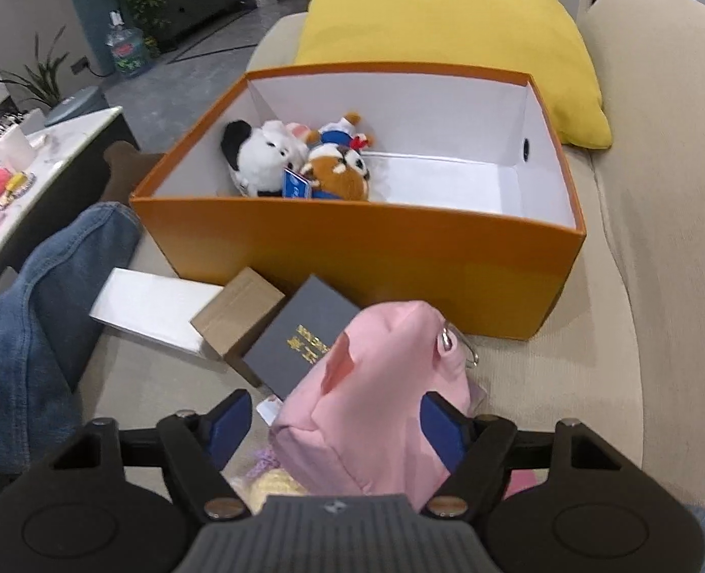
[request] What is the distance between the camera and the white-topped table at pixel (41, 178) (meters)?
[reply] roughly 0.589 meters
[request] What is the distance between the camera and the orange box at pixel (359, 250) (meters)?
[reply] roughly 0.238 meters
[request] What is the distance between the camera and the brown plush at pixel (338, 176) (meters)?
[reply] roughly 0.308 meters
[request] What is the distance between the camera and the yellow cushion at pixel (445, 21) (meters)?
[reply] roughly 0.373 meters
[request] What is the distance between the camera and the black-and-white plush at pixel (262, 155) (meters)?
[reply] roughly 0.321 meters
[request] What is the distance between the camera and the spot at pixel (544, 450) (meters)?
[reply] roughly 0.076 meters
